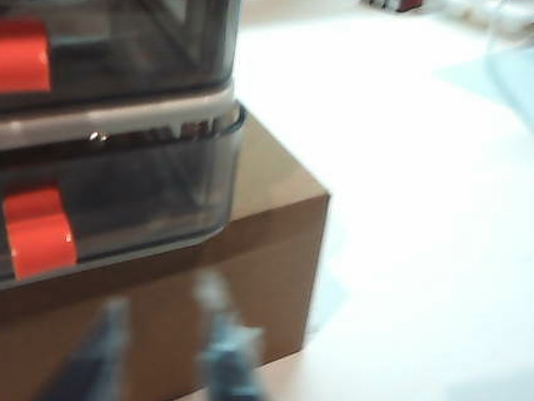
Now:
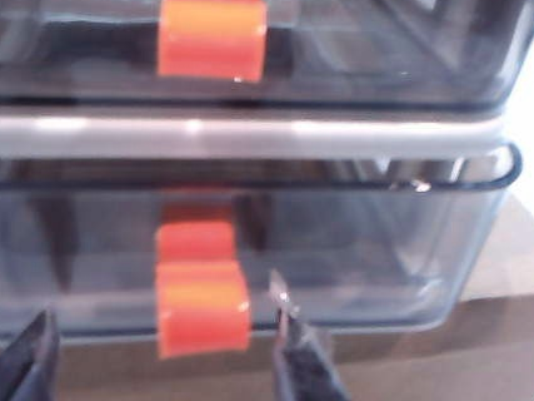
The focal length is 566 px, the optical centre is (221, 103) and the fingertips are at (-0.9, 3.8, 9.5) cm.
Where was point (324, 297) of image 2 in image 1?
[139, 230]
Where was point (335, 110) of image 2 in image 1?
[118, 100]
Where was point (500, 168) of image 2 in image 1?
[234, 120]
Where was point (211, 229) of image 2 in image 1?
[43, 195]
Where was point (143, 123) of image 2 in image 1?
out of view
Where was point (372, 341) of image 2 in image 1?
[180, 255]
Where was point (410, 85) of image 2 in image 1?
[168, 76]
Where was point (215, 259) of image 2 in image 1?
[47, 214]
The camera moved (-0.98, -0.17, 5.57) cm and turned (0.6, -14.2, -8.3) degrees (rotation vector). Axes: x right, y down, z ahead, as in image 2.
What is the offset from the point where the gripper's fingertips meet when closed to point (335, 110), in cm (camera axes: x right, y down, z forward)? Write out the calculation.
Match in image 1: (118, 100)
Lens distortion: small
Corrected for the turn = (118, 100) rotated by (-0.6, 14.2, 8.3) degrees = (260, 101)
Parallax in x = 260 - 335 = -75 px
Pixels from centre = 260 - 221 = 39 px
Depth = (focal length * move right - pixels from centre * move ahead) / parallax = (566 * (-0.98) - 39 * 5.57) / (-75) = (-554.68 - 217.23) / (-75) = -771.91 / (-75) = 10.3 cm
Right of the camera = (x - centre x) * depth / focal length = (335 - 221) * 10.3 / 566 = 2.1 cm
Down from the camera = (y - centre y) * depth / focal length = (110 - 103) * 10.3 / 566 = 0.1 cm
From the fingertips = (right, down, depth) - fingertips = (2.1, 0.1, 10.3) - (-0.9, 3.8, 9.5) = (3.0, -3.7, 0.8) cm
Would the fingertips close on that exact spot? no
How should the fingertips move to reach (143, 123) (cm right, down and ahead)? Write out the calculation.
Match in image 1: out of view, so can't triangulate
Depth by eye ~ 10.4 cm
Right of the camera = (x - centre x) * depth / focal length = (143 - 221) * 10.4 / 566 = -1.4 cm
Down from the camera = (y - centre y) * depth / focal length = (123 - 103) * 10.4 / 566 = 0.4 cm
From the fingertips = (right, down, depth) - fingertips = (-1.4, 0.4, 10.4) - (-0.9, 3.8, 9.5) = (-0.5, -3.4, 0.9) cm
Would the fingertips close on that exact spot? no
